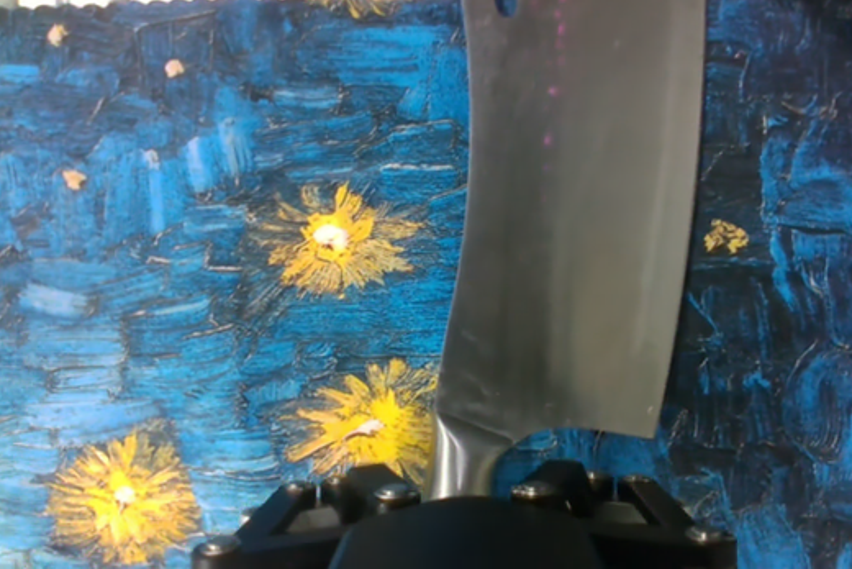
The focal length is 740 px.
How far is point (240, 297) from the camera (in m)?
0.263
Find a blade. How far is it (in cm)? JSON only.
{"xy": [585, 66], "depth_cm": 26.1}
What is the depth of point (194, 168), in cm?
26.0
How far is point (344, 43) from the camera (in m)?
0.260
